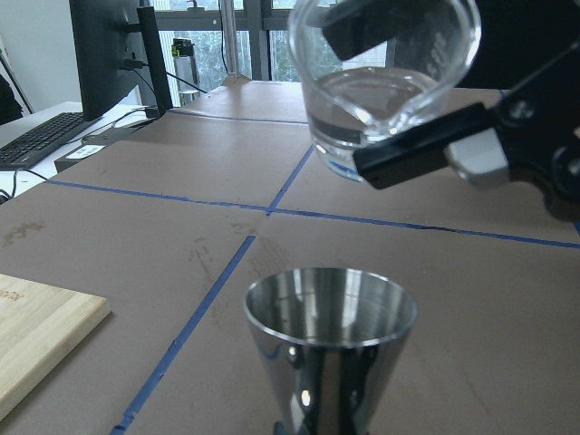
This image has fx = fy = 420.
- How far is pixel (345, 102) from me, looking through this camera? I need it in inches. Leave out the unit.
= 5.1
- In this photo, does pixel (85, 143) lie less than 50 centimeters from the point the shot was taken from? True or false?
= False.
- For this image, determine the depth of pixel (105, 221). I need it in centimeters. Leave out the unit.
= 58.0
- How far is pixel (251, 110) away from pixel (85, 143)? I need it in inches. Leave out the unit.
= 15.5
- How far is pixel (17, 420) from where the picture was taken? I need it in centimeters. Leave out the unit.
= 31.6
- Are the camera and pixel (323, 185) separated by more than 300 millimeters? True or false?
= True.
